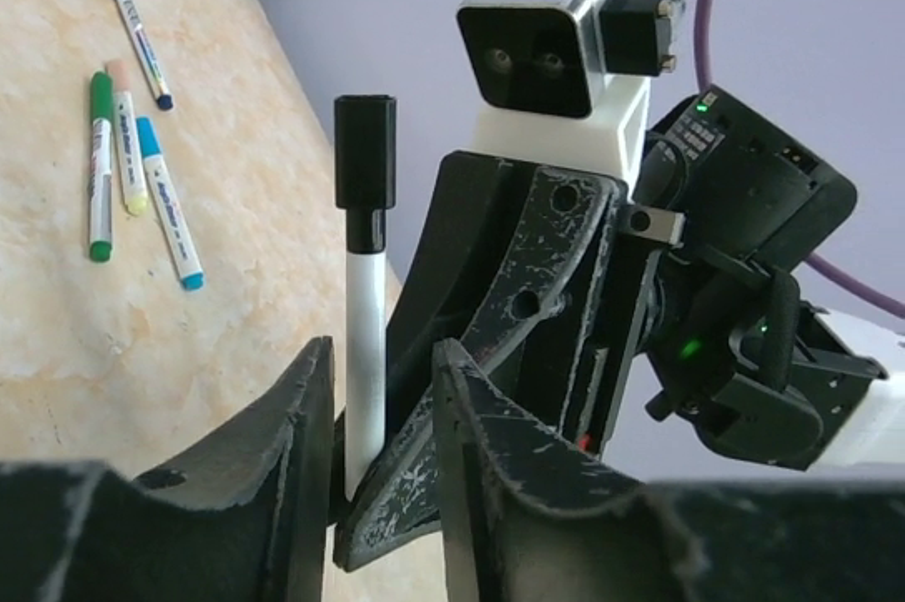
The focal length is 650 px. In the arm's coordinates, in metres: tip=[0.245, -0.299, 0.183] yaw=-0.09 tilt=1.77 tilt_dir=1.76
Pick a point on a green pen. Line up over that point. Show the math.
Green pen: pixel (100, 241)
Going straight down, the gripper lands at: (377, 357)
Gap right in the picture ≈ -0.036 m
Gap up in the picture ≈ 0.172 m
Picture right, in the arm's axes = (cos(yaw), sin(yaw)) = (cos(-0.09), sin(-0.09)) = (0.996, -0.090)
Picture up, in the arm's axes = (-sin(yaw), cos(yaw)) = (0.090, 0.996)
Move = gap right × picture right + gap up × picture up = -0.036 × (0.996, -0.090) + 0.172 × (0.090, 0.996) = (-0.020, 0.175) m
New position = tip + move = (0.245, -0.299) + (-0.020, 0.175) = (0.225, -0.124) m
Length of the move = √((-0.020)² + 0.175²) = 0.176 m
Lined up already (within 0.02 m)? 0.176 ≥ 0.02, so no
